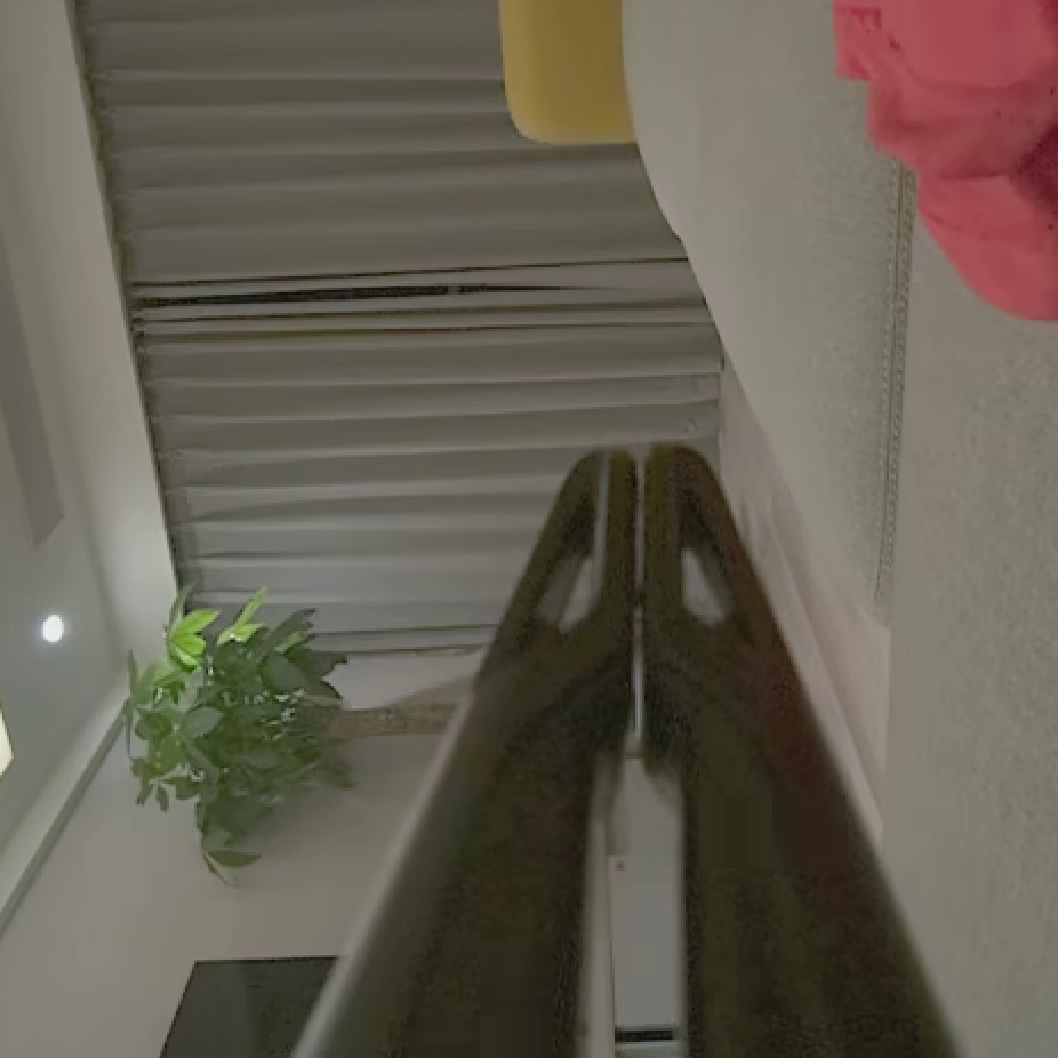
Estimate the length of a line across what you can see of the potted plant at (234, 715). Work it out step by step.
Physical size: about 73.4 cm
Endpoints: (140, 791), (319, 649)
Apparent size = sqrt((319 - 140)^2 + (791 - 649)^2) = 228 px
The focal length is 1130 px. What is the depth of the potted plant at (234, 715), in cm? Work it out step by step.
Depth = focal length * physical size / apparent size = 1130 * 73.4 / 228 = 363.8 cm
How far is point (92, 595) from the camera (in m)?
4.12
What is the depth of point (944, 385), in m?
0.34
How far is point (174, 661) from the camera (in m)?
3.54
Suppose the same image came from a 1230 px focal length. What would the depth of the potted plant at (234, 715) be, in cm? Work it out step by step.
Depth = focal length * physical size / apparent size = 1230 * 73.4 / 228 = 396.0 cm
